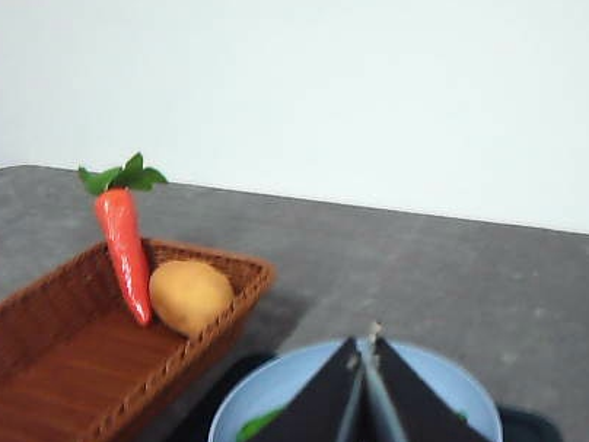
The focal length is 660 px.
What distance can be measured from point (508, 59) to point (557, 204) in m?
0.181

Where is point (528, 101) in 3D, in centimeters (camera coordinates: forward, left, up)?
(70.3, -25.7, 13.2)

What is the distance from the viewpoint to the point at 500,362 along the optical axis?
54.2 cm

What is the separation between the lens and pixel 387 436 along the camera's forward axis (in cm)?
9.6

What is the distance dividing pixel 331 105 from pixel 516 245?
28.1 centimetres

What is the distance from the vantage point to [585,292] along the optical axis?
626 millimetres

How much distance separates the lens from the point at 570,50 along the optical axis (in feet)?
2.169

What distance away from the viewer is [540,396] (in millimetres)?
499

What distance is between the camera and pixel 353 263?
719 mm

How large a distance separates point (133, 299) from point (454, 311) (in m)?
0.297

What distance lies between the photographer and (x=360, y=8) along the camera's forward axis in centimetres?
74.1

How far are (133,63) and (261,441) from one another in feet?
2.893

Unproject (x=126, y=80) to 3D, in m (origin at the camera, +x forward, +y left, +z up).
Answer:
(0.930, 0.227, 0.191)

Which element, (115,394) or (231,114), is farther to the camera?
(231,114)

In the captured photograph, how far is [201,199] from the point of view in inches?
36.26

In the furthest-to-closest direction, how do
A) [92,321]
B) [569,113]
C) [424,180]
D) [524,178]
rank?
[424,180]
[524,178]
[569,113]
[92,321]

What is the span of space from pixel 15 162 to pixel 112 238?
55.7 cm

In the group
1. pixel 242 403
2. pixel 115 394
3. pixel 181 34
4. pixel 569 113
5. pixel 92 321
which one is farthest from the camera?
pixel 181 34

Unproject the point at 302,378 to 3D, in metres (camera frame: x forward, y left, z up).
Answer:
(0.516, -0.006, -0.123)

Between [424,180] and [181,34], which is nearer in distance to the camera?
[424,180]

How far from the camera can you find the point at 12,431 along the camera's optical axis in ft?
1.655

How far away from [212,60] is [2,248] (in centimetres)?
33.8

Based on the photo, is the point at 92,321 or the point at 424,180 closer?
the point at 92,321
